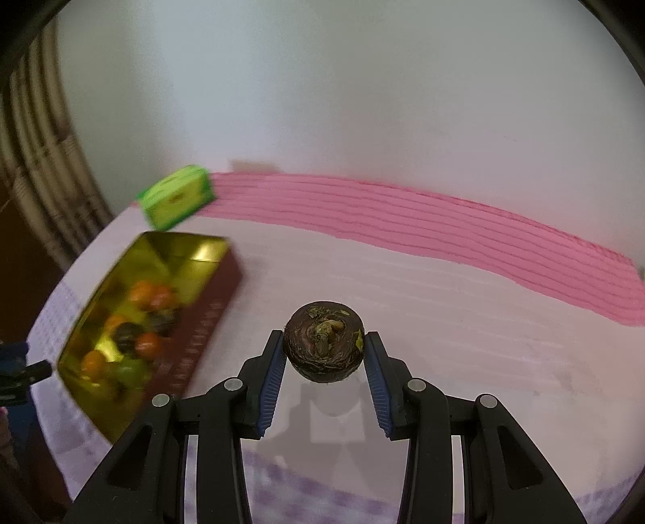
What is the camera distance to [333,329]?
110mm

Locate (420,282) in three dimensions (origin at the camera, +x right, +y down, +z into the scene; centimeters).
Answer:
(9.9, 1.0, 24.2)

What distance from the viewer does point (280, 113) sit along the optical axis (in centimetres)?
34.8

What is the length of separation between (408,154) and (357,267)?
20.4cm

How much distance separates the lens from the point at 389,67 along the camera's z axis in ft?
0.791

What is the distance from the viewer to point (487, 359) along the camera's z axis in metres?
0.176

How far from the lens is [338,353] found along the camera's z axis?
0.104m

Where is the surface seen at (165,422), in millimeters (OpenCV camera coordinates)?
(-47, 44, 52)

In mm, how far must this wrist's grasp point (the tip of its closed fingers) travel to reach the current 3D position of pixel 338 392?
76

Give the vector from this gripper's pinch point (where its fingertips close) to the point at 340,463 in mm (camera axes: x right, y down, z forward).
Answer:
(11, 100, 10)

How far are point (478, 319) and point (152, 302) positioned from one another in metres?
0.341

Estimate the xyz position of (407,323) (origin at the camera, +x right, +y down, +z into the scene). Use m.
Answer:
(0.075, 0.045, 0.213)

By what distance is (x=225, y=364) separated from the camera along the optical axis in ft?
0.656

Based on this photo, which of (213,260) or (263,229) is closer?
(213,260)

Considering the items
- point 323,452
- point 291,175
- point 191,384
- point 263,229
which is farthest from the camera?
point 291,175

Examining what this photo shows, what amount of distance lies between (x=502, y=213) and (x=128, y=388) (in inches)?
21.12

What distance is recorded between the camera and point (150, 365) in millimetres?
187

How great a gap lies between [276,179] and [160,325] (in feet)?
1.042

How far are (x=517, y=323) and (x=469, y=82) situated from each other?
11.94 inches

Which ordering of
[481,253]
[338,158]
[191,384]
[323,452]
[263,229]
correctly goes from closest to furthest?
[323,452] → [191,384] → [481,253] → [263,229] → [338,158]

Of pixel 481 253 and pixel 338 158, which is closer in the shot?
pixel 481 253

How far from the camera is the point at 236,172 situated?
0.470 metres

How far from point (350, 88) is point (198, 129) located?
0.338 m

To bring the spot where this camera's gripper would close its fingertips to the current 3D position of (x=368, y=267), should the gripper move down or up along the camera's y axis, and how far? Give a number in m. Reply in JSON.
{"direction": "up", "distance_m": 0.043}

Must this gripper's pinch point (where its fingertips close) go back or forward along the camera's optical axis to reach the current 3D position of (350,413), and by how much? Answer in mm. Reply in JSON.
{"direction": "forward", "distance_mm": 36}

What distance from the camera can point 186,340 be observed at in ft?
0.603

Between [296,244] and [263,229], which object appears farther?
[263,229]
